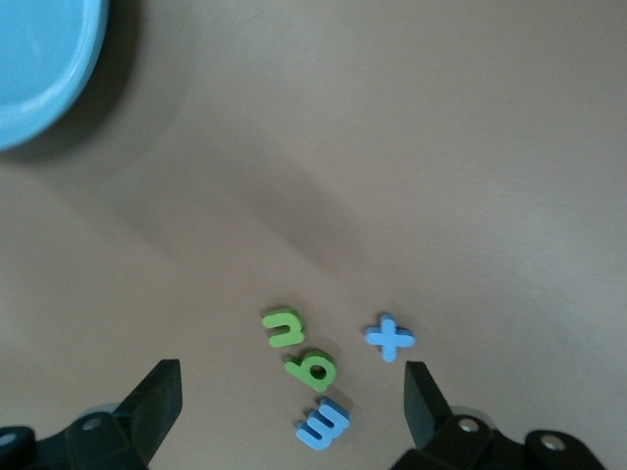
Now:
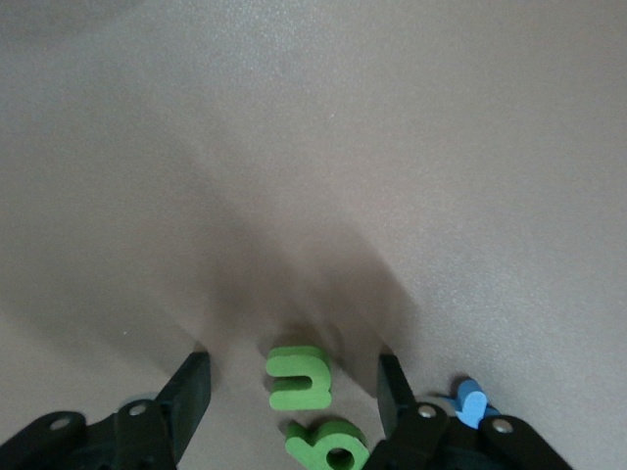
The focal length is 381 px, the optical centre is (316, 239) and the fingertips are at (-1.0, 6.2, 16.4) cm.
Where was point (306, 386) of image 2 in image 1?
[287, 331]
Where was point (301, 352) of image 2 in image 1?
[281, 312]
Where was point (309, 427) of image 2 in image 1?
[298, 356]
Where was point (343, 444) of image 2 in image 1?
[318, 361]
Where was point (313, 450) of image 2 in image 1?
[300, 368]
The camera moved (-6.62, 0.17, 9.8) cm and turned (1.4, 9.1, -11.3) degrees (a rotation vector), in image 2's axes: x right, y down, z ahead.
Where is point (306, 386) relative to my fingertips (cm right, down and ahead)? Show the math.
In image 1: (287, 331)
Lens distortion: small
Corrected for the turn = (287, 331) rotated by (-1.4, -9.1, 11.3) degrees = (206, 330)
Parallax in x = 206 − 306 = -100 px
Pixels from centre = 206 − 316 = -110 px
Depth = (focal length × move right − pixels from centre × move ahead) ÷ parallax = (381 × (-6.62) − (-110) × 9.8) ÷ (-100) = (-2522.22 − (-1078)) ÷ (-100) = -1444.22 ÷ (-100) = 14.4 cm
Right of the camera = (x − centre x) × depth ÷ focal length = (306 − 316) × 14.4 ÷ 381 = -0.4 cm
Down from the camera = (y − centre y) × depth ÷ focal length = (386 − 239) × 14.4 ÷ 381 = 5.6 cm
From the fingertips = (right, down, depth) − fingertips = (-0.4, 5.6, 14.4) − (-1.0, 6.2, 16.4) = (0.6, -0.6, -2.0) cm
Between the fingers? yes
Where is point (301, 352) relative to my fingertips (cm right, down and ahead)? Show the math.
In image 1: (281, 312)
Lens distortion: small
Corrected for the turn = (281, 312) rotated by (-1.4, -9.1, 11.3) degrees = (203, 309)
Parallax in x = 203 − 301 = -98 px
Pixels from centre = 203 − 316 = -113 px
Depth = (focal length × move right − pixels from centre × move ahead) ÷ parallax = (381 × (-6.62) − (-113) × 9.8) ÷ (-98) = (-2522.22 − (-1107.4)) ÷ (-98) = -1414.82 ÷ (-98) = 14.4 cm
Right of the camera = (x − centre x) × depth ÷ focal length = (301 − 316) × 14.4 ÷ 381 = -0.6 cm
Down from the camera = (y − centre y) × depth ÷ focal length = (352 − 239) × 14.4 ÷ 381 = 4.3 cm
From the fingertips = (right, down, depth) − fingertips = (-0.6, 4.3, 14.4) − (-1.0, 6.2, 16.4) = (0.4, -1.9, -2.0) cm
Between the fingers? no
